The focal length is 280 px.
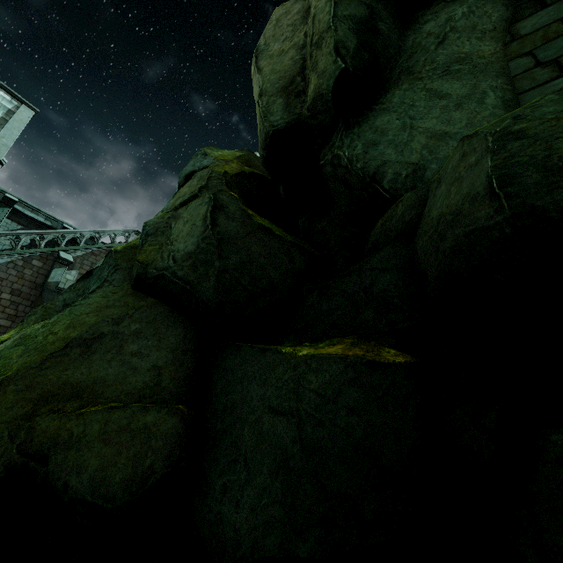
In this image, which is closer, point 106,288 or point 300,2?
point 106,288

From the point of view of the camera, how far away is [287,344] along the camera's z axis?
3.96m

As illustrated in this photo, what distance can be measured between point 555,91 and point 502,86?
2.96 metres

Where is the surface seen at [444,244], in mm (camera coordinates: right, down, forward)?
(1490, -333, 2570)

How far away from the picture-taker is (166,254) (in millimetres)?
5082

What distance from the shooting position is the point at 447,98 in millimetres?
4637

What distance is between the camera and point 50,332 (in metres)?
4.38

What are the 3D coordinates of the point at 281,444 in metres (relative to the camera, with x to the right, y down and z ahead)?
(0.00, 1.59, 2.74)

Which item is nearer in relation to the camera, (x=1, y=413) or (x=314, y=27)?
(x=1, y=413)

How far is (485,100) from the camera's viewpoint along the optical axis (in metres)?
4.36

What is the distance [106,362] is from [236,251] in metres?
2.58

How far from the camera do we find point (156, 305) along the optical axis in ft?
15.9

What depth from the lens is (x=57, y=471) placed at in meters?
3.10

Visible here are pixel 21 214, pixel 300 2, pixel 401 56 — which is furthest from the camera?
pixel 21 214

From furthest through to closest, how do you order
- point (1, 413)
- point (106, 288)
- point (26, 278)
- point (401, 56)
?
1. point (26, 278)
2. point (401, 56)
3. point (106, 288)
4. point (1, 413)

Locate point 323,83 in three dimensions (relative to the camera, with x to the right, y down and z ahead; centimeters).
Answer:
(77, -365, 518)

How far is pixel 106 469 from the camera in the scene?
10.4 ft

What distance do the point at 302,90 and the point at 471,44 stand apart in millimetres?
3100

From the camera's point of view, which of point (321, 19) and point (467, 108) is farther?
point (321, 19)

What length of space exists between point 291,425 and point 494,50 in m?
6.75

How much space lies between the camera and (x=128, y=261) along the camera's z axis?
556 cm

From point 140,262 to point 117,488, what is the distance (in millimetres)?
3380

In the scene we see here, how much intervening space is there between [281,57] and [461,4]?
373cm
